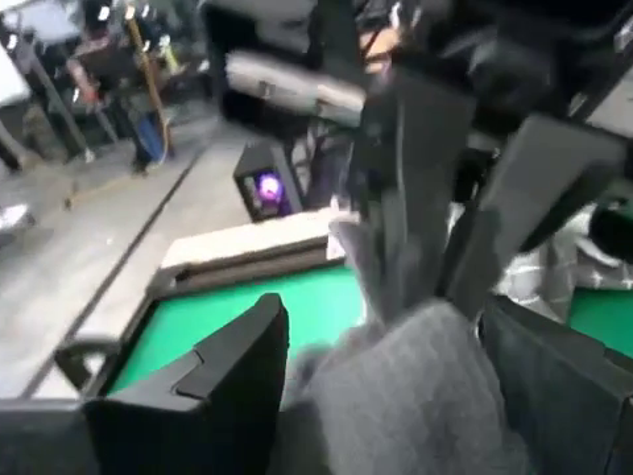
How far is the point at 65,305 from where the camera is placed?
8.350ft

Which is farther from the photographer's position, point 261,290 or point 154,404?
point 261,290

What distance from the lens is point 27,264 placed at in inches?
125.97

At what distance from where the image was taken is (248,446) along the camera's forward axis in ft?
0.250

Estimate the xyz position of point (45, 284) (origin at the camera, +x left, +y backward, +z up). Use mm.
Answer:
(1745, -2844, -303)

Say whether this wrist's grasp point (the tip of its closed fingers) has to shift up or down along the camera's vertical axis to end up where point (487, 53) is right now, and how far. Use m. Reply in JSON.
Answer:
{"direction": "up", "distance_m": 0.081}

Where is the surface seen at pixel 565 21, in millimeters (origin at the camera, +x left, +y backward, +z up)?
(-85, -140, 74)

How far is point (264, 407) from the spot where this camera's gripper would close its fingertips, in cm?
3.9

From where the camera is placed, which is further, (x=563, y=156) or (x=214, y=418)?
(x=563, y=156)

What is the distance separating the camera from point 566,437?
0.068 metres

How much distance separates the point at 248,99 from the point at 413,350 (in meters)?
0.127

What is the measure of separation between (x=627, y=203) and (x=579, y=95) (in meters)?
0.048

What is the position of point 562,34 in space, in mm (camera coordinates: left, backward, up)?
(-84, -139, 69)

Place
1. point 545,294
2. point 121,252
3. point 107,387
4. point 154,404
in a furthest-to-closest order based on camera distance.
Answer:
point 121,252 > point 107,387 > point 545,294 > point 154,404

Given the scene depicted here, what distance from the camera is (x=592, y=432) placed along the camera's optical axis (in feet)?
0.202

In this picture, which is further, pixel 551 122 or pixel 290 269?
pixel 290 269

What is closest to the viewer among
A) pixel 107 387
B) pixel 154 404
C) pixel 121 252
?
pixel 154 404

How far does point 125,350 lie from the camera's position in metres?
0.586

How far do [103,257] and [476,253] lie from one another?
318.6 centimetres

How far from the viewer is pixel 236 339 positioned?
78 mm

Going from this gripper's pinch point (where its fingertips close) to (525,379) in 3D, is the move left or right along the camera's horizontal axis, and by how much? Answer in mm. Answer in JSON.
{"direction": "right", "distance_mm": 24}

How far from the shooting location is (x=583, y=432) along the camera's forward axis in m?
0.064

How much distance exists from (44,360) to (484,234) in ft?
8.207

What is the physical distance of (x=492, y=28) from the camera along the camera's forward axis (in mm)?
141

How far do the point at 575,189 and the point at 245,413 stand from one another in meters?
0.124

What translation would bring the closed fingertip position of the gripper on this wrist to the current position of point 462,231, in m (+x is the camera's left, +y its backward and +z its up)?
(-0.028, -0.021, 0.022)

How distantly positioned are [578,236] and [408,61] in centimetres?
35.0
